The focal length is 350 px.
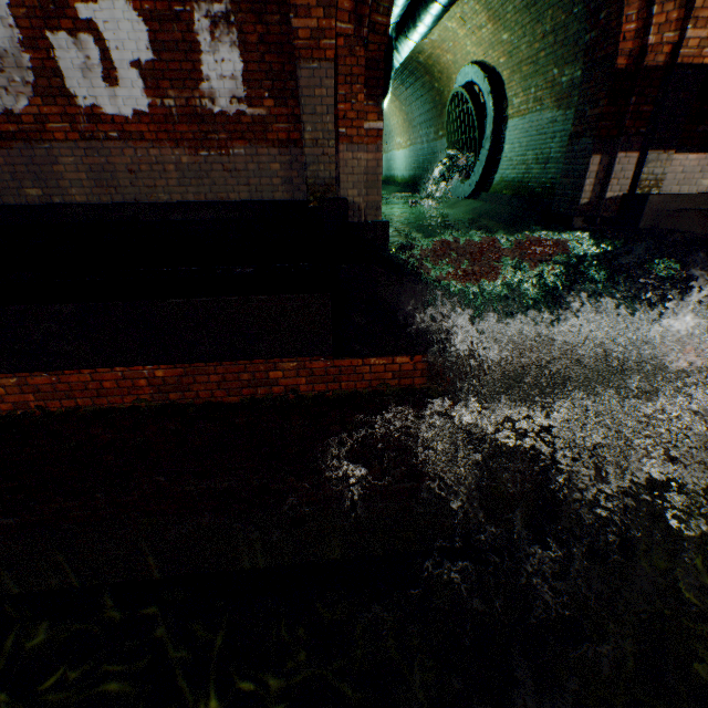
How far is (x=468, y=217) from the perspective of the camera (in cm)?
924

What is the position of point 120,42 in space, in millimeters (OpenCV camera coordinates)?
(-2775, -3694, 4199)

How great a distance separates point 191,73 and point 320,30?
1664 mm

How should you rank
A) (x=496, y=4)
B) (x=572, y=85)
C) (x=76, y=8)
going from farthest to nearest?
(x=496, y=4) > (x=572, y=85) > (x=76, y=8)

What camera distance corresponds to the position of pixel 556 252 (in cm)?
539

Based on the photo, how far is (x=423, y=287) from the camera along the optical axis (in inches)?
142

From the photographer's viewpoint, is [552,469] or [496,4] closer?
[552,469]

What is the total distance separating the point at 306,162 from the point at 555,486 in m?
6.04

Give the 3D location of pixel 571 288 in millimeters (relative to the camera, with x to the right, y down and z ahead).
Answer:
(2874, -870, 4680)

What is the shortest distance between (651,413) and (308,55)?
20.7 feet

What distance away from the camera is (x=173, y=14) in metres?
4.14

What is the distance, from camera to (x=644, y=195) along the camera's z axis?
5129 millimetres

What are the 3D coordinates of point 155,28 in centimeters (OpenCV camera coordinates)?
(-234, -384, 418)

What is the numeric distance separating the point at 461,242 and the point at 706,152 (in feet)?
12.3

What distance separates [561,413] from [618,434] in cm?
86

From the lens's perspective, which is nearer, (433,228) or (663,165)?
(663,165)

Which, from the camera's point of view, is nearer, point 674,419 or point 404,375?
point 404,375

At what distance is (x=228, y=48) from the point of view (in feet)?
14.2

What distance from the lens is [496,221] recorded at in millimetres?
8172

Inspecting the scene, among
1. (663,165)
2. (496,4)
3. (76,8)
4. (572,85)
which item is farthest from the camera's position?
(496,4)

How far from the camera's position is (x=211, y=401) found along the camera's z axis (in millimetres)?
3945

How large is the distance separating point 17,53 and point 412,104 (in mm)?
15023

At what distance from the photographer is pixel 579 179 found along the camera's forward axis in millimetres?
5621
